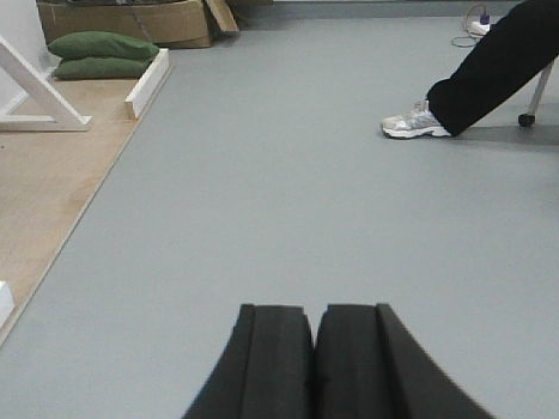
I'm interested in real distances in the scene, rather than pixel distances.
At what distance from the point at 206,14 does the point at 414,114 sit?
4.821ft

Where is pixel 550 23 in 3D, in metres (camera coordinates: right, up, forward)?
(0.873, 0.602, 1.871)

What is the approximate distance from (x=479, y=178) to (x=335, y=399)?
1.95m

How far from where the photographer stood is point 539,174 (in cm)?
194.2

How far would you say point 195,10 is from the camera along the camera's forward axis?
3.08m

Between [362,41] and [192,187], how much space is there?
66.07 inches

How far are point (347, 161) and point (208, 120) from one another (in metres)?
0.65

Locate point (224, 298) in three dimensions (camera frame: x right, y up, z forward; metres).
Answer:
(-0.136, -0.222, 1.498)

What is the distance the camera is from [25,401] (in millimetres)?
1264

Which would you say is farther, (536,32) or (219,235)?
(536,32)

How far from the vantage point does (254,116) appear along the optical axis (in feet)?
7.95

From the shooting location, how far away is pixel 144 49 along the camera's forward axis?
2.71 m

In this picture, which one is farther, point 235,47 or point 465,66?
point 235,47

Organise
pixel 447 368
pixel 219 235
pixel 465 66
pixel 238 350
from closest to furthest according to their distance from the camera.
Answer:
pixel 238 350
pixel 447 368
pixel 219 235
pixel 465 66

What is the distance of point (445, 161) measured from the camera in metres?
2.04

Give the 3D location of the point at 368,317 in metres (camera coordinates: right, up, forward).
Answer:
(0.019, -0.024, 0.130)

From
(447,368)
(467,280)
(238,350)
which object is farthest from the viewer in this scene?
(467,280)

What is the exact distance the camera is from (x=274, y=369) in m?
0.11

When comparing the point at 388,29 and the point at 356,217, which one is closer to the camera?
the point at 356,217

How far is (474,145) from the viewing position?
2130mm

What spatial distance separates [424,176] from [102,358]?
1152 millimetres

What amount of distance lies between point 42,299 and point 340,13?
8.801 feet

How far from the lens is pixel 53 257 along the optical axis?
1.66m
